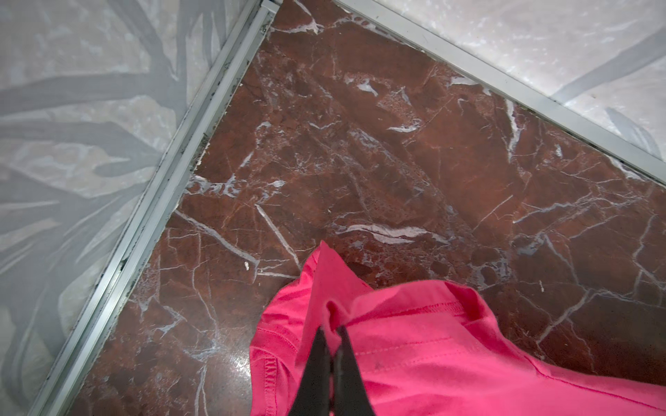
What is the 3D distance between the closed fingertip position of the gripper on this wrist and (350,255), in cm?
16.3

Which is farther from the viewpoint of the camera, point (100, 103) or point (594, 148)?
point (594, 148)

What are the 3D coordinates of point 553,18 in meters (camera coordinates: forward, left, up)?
(0.216, -0.206, 0.164)

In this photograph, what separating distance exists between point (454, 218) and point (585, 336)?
186 mm

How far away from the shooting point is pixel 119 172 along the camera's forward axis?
0.865 feet

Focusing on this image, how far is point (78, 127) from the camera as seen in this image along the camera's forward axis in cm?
20.9

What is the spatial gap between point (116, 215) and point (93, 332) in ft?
0.41

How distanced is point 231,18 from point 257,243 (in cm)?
27.9

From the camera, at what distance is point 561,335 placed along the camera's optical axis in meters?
0.26

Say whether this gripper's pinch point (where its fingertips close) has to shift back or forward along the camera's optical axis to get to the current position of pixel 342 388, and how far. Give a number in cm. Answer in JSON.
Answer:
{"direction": "back", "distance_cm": 3.1}

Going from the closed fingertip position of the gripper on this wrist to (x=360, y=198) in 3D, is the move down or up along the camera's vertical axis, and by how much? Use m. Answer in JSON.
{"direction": "up", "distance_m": 0.060}

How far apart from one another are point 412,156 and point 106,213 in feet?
1.17

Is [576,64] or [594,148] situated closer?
[576,64]

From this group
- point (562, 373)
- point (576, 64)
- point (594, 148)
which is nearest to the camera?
point (562, 373)

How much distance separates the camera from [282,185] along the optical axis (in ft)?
0.85

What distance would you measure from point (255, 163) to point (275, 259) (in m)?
0.10

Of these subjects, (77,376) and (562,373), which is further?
(77,376)

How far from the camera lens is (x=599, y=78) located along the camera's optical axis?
240mm

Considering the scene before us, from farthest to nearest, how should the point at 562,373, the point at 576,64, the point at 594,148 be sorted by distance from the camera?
the point at 594,148 → the point at 576,64 → the point at 562,373

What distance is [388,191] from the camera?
25.9 centimetres

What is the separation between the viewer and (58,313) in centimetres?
27.2

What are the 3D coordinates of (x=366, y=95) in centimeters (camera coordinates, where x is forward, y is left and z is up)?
(26.3, -4.0, 11.7)

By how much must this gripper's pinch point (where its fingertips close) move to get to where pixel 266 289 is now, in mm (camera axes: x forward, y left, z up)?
(160, 70, -34)

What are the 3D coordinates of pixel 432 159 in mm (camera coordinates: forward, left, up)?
(261, -112, 49)

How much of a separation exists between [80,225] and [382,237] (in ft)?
1.07

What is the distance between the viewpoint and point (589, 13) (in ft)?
0.66

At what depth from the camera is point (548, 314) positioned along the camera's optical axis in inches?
10.05
